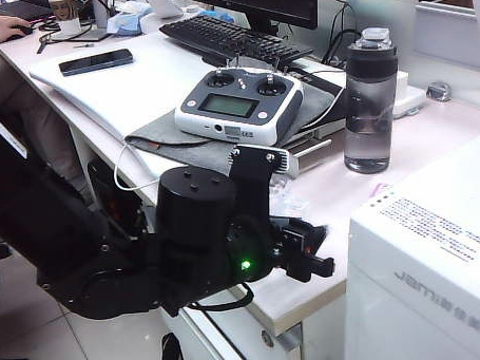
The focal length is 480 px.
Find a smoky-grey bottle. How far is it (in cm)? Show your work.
Location: (368, 103)
Opposite edges: (364, 173), (375, 26)
Size in pixels = sqrt((375 - 364)^2 + (173 - 26)^2) = 147 px
True size: about 21.1 cm
Depth = focal length * true size / size in pixels = 480 * 21.1 / 147 = 68.9 cm
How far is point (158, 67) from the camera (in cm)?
107.6
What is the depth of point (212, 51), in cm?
104.1
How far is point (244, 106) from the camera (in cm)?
71.4
